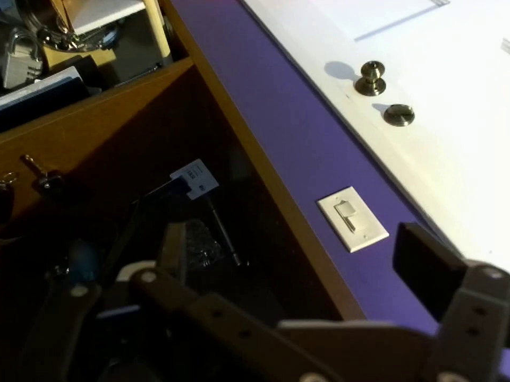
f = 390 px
Q1. If the knob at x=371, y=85 were spun around to face directly toward the padlock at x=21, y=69, which side of the picture would it be facing, left or right?
A1. Left

Q2. Suppose the picture is spun 180°: on which side of the knob does the padlock land, left or right?
A2. Right

Q3. For an observer way out past the knob and the padlock, facing the camera, which would be the foreground object, the padlock or the knob?
A3. The knob

Q4. If a sensor reports each object's distance from the lens in meters, which reading would be higher, the padlock or the knob?
A4. The knob

